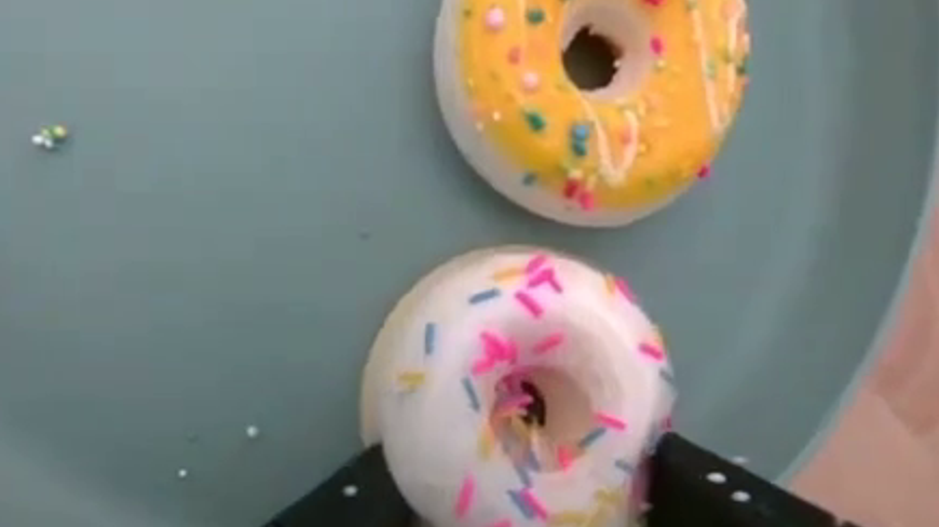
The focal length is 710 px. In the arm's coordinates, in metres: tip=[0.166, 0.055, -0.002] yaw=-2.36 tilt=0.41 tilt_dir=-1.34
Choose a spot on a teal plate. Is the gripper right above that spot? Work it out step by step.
Teal plate: pixel (93, 303)
Spot straight below the gripper: (530, 462)
Offset right in the picture: about -0.062 m
Offset up in the picture: about 0.024 m
Picture right, in the arm's axes = (cos(yaw), sin(yaw)) = (cos(-2.36), sin(-2.36)) = (-0.710, -0.704)
Picture up, in the arm's axes = (-sin(yaw), cos(yaw)) = (0.704, -0.710)
Move = offset right * picture right + offset up * picture up = -0.062 * (-0.710, -0.704) + 0.024 * (0.704, -0.710) = (0.061, 0.027) m
Goal = tip + move = (0.166, 0.055) + (0.061, 0.027) = (0.227, 0.082) m
Length of the move = sqrt(0.061^2 + 0.027^2) = 0.067 m
Lined up (within 0.02 m)? 0.067 >= 0.02, so no
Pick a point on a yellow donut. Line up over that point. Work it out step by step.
Yellow donut: pixel (592, 152)
Spot straight below the gripper: (530, 462)
Offset right in the picture: about 0.006 m
Offset up in the picture: about 0.046 m
Picture right, in the arm's axes = (cos(yaw), sin(yaw)) = (cos(-2.36), sin(-2.36)) = (-0.710, -0.704)
Picture up, in the arm's axes = (-sin(yaw), cos(yaw)) = (0.704, -0.710)
Move = offset right * picture right + offset up * picture up = 0.006 * (-0.710, -0.704) + 0.046 * (0.704, -0.710) = (0.028, -0.037) m
Goal = tip + move = (0.166, 0.055) + (0.028, -0.037) = (0.194, 0.018) m
Length of the move = sqrt(0.028^2 + (-0.037)^2) = 0.046 m
Lined up before the move (within 0.02 m)? 0.046 >= 0.02, so no
